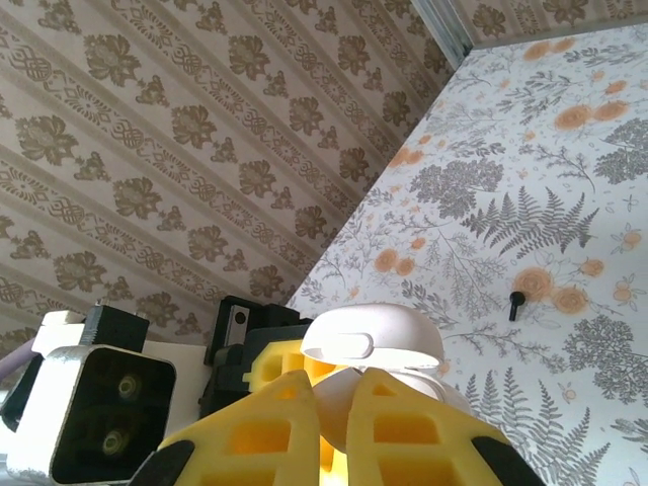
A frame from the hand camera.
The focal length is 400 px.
Please tell me the depth of pixel x=319, y=211 as seen from the camera. No need to be exact. 77 centimeters
what is distance of pixel x=385, y=82 to the camera
No need to be exact. 76 centimeters
In terms of depth, which comes first from the camera: pixel x=619, y=412 or pixel x=462, y=274? pixel x=619, y=412
what's the real distance pixel x=462, y=274 to pixel x=385, y=82
No need to be exact. 44 centimeters
